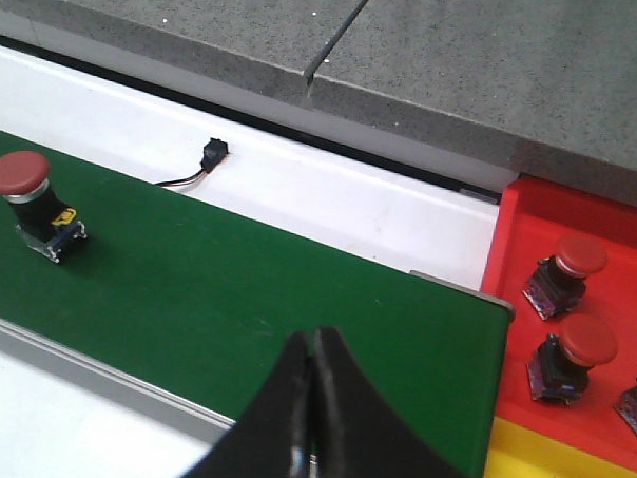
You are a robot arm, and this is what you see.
[request] Less than 1100 mm between the lens and the spot at (59, 99)? Answer in JSON.
[reply] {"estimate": true}
[request] Which is farther from the spot the photo was taken from, the spot at (44, 274) or the spot at (248, 462)? Answer in JSON.
[reply] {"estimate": "spot at (44, 274)"}
[request] Estimate how far from the lens the spot at (162, 120) is. (in mm) Answer in JSON.
[reply] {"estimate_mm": 581}
